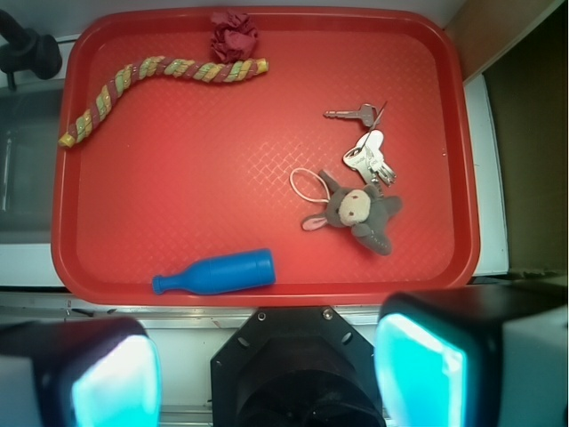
Since the blue bottle won't move, the grey plush keychain must go to the left in the image to meet it.
In this shot, the vertical image direction of the blue bottle with respect to the red tray @ column 204, row 196 is down.
The horizontal direction the red tray @ column 204, row 196 must move in the image to reach the grey plush keychain is right.
